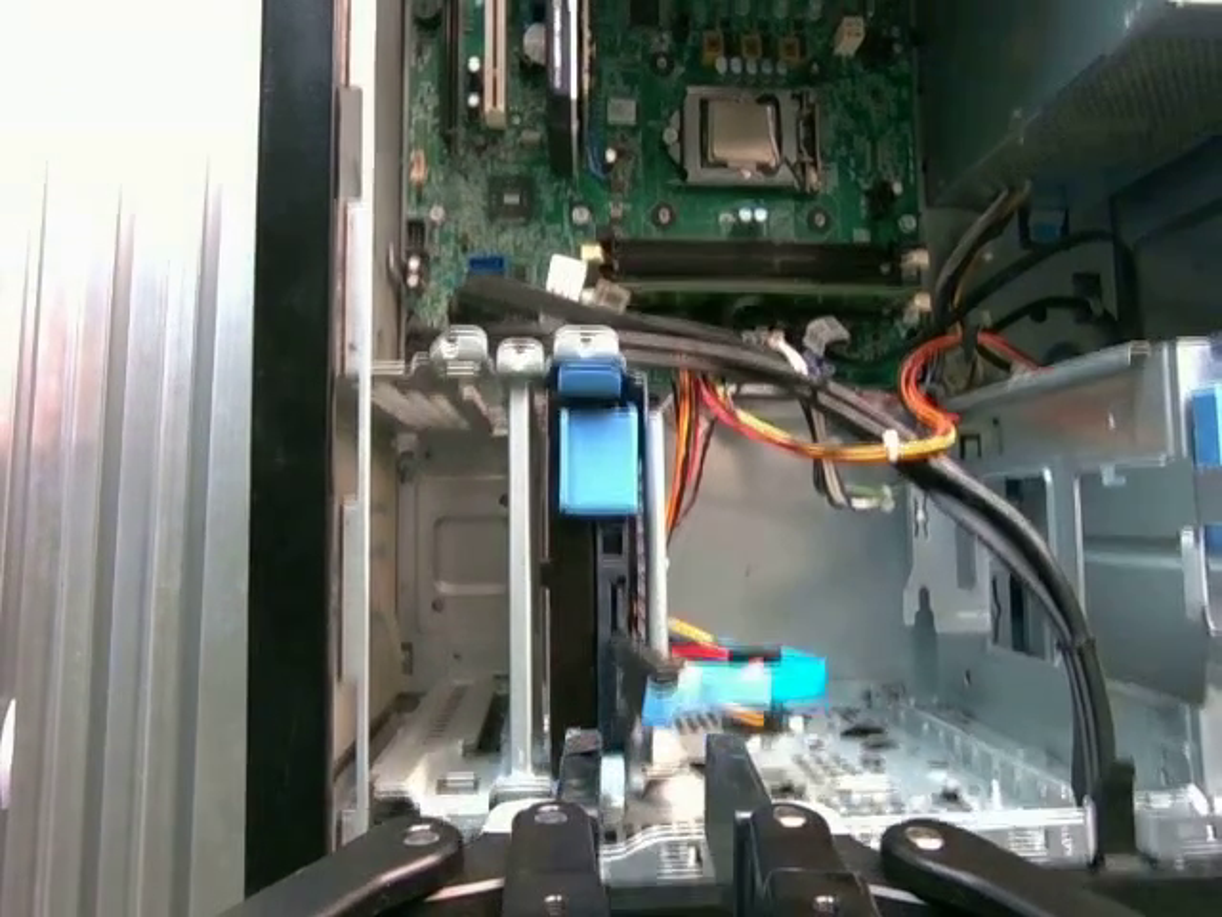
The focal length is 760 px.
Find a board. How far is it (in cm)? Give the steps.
Pixel: (669, 48)
Endpoints: (405, 163), (914, 141)
Size in pixels = √((914 - 405)² + (163 - 141)²) = 509 px
Real size ≈ 24.4 cm
Depth = focal length × real size / size in pixels = 760 × 24.4 / 509 = 36.4 cm
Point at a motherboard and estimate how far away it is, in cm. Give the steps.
Pixel: (684, 144)
Endpoints: (403, 161), (917, 161)
Size in pixels = 917 - 403 = 514 px
Real size ≈ 24.5 cm
Depth = focal length × real size / size in pixels = 760 × 24.5 / 514 = 36.2 cm
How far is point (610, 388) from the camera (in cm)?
20.2
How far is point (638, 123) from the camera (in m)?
0.356
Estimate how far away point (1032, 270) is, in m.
0.372
